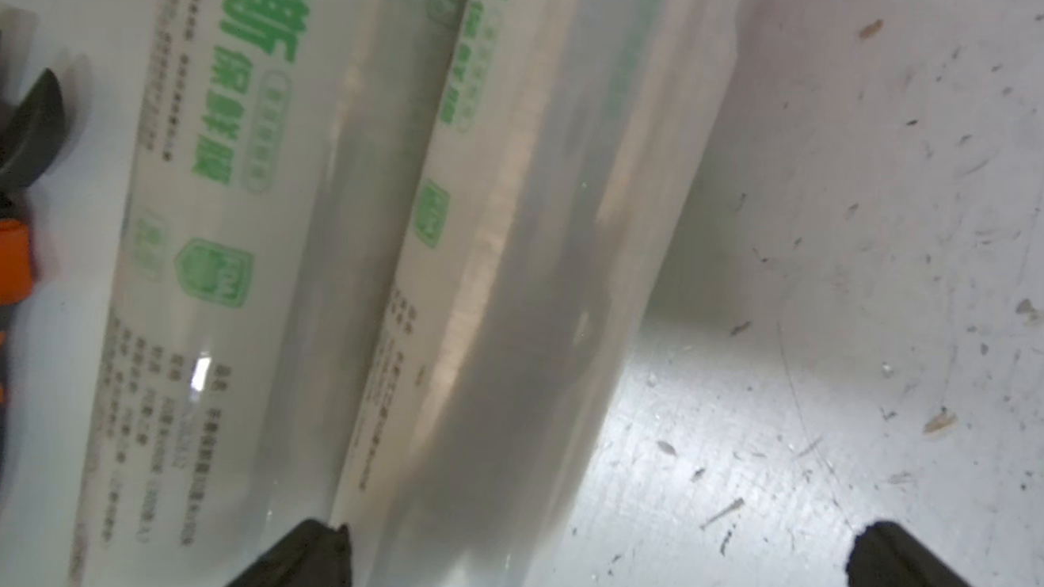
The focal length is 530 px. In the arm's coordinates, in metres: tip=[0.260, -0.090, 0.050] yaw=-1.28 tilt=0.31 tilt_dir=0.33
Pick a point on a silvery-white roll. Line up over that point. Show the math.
Silvery-white roll: at (525, 187)
Going straight down, the gripper lands at: (602, 427)
Gap right in the image ≈ -0.012 m
Gap up in the image ≈ 0.061 m
Image right, in the arm's axes = (cos(yaw), sin(yaw)) = (cos(-1.28), sin(-1.28)) = (0.287, -0.958)
Image up, in the arm's axes = (-sin(yaw), cos(yaw)) = (0.958, 0.287)
Move = gap right * image right + gap up * image up = -0.012 * (0.287, -0.958) + 0.061 * (0.958, 0.287) = (0.055, 0.029) m
New position = tip + move = (0.260, -0.090) + (0.055, 0.029) = (0.315, -0.061) m
Distance to move = sqrt(0.055^2 + 0.029^2) = 0.062 m
Lined up already (within 0.02 m)? 0.062 >= 0.02, so no
